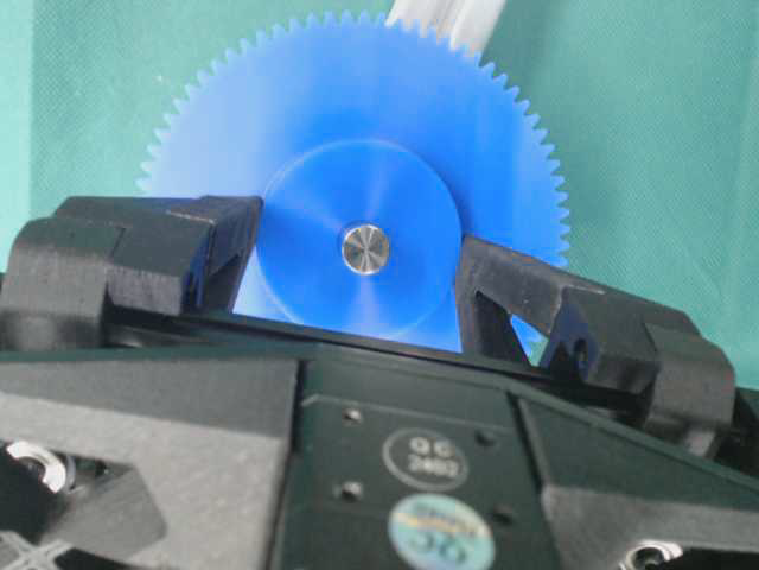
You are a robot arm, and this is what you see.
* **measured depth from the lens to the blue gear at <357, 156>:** 18 cm
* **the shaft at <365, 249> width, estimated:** 1 cm
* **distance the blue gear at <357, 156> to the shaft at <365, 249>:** 2 cm
